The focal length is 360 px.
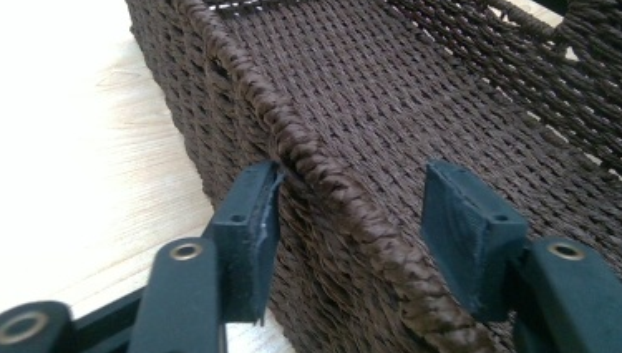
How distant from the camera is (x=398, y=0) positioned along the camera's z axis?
1.186 ft

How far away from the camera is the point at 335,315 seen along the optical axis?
98mm

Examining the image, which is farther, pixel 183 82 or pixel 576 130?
pixel 576 130

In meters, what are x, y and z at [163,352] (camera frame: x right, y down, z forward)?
(-0.019, 0.023, 0.048)

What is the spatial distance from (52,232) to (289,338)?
141 mm

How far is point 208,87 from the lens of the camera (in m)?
0.158

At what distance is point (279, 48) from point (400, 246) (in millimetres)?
272

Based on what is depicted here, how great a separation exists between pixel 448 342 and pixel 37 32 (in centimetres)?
38.6

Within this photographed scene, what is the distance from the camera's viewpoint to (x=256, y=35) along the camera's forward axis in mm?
316

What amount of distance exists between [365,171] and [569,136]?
17.0cm

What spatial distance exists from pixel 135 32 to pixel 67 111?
86mm

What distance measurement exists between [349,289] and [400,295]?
0.80 inches

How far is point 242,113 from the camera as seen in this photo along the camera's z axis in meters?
0.119

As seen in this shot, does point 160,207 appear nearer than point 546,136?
Yes

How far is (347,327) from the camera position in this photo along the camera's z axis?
0.094 metres

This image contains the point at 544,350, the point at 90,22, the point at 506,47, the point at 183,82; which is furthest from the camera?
the point at 90,22

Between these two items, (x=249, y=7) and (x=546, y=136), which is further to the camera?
(x=249, y=7)

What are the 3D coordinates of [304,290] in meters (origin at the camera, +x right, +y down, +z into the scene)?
(-0.002, 0.039, 0.122)

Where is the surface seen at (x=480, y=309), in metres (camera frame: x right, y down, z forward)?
(0.036, 0.028, 0.076)

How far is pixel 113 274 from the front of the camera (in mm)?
187

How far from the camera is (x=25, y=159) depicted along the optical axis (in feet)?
0.736

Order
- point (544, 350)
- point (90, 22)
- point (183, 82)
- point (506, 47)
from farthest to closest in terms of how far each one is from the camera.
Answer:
point (90, 22), point (506, 47), point (183, 82), point (544, 350)

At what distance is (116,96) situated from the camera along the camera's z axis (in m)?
0.267
